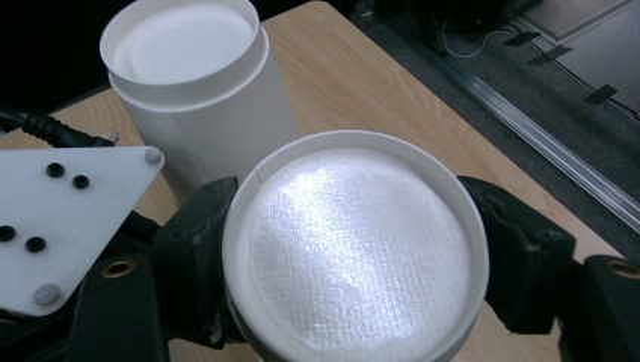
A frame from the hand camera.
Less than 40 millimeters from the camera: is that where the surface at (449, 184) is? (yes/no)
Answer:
No.
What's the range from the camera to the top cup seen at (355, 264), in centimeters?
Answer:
Somewhere near 7.5 centimeters.
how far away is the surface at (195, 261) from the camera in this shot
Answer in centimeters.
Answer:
The depth is 6.7 centimeters.
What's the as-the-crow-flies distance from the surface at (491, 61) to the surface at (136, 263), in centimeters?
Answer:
It comes to 153.5 centimeters.
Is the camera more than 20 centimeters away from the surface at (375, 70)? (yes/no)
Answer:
Yes.
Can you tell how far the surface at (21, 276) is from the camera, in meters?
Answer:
It's roughly 0.092 meters from the lens.
